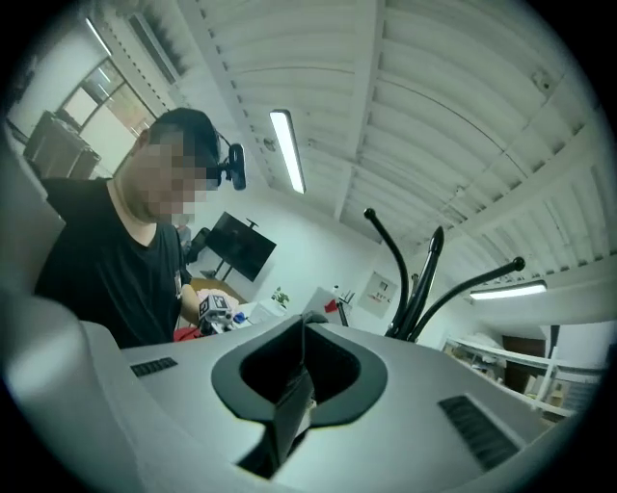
### Say the depth of pixel [200, 306]. In m, please.
0.38

### Distance of pixel [365, 289] from camera < 4 metres? (yes/no)
Yes

### what depth is pixel [181, 321] at
In m, please.
1.54

### How much distance separates the camera from pixel [312, 256]? In m, please.
2.49

### how far is it pixel [272, 156] to pixel [421, 154]
In m, please.
2.20

### Range to pixel [421, 154]? In m, please.
0.96

### Taking 0.97 metres as the threshold, is pixel [272, 156] beyond it from the camera? (yes/no)
Yes

### Please tell me the depth of pixel [361, 294] as seen from the camera. In m, please.
2.03

